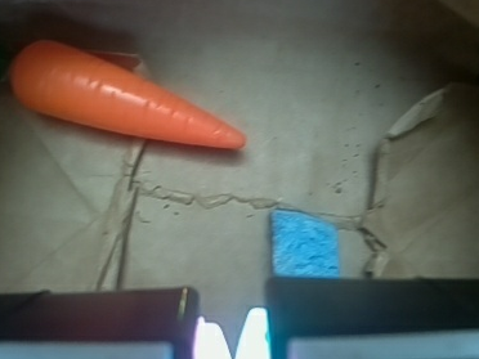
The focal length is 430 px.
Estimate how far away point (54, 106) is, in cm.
16.7
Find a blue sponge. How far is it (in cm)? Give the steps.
Position in the image: (305, 241)
Edges: (273, 243), (338, 243)
Size in the image = 338 - 273 = 65 px
True size ≈ 2.7 cm
Depth = focal length × true size / size in the image = 430 × 2.7 / 65 = 17.9 cm
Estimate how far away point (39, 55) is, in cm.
16.4
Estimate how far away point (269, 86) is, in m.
0.190
